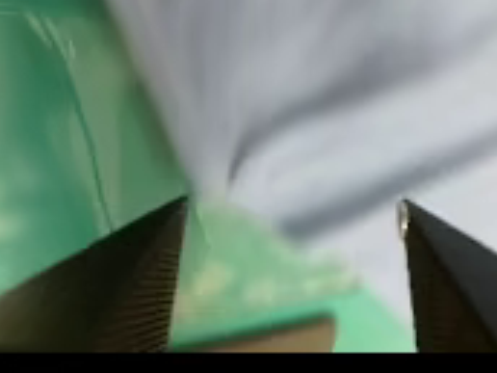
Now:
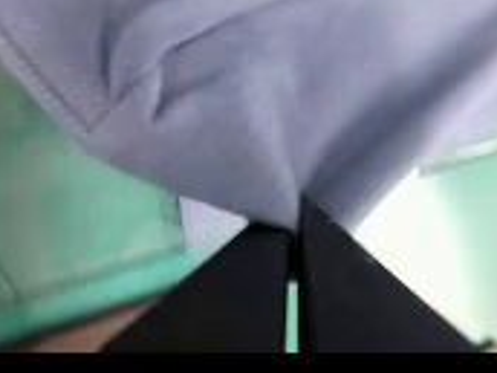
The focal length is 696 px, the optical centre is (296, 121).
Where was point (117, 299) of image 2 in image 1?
[238, 332]
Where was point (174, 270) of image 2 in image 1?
[293, 312]
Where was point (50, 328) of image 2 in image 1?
[177, 351]
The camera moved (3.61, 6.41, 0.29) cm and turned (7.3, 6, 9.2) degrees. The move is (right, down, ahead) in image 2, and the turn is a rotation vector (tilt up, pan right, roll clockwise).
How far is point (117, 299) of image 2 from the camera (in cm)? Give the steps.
Match in image 1: (238, 332)
Lens distortion: small
Corrected for the turn = (238, 332) rotated by (-7.3, -6, -9.2) degrees = (203, 449)
Disparity in y = 449 - 299 = 150 px
Pixels from centre = 449 - 121 = 328 px
Depth = (focal length * move down - pixels from centre * move ahead) / disparity = (696 * 6.41 - 328 * 0.29) / 150 = (4461.36 - 95.12) / 150 = 4366.24 / 150 = 29.1 cm
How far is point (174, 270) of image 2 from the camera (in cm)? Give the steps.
Match in image 1: (293, 312)
Lens distortion: small
Corrected for the turn = (293, 312) rotated by (-7.3, -6, -9.2) degrees = (258, 416)
Disparity in y = 416 - 270 = 146 px
Pixels from centre = 416 - 121 = 295 px
Depth = (focal length * move down - pixels from centre * move ahead) / disparity = (696 * 6.41 - 295 * 0.29) / 146 = (4461.36 - 85.55) / 146 = 4375.81 / 146 = 30.0 cm
